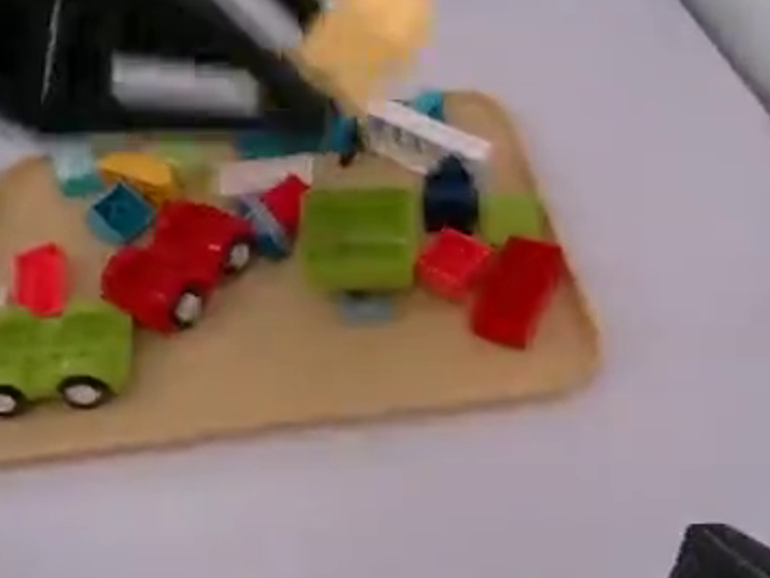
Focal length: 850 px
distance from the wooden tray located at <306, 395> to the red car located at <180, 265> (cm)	11.2
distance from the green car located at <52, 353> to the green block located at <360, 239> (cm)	18.7
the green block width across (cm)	7.0
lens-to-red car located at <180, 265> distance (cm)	51.0
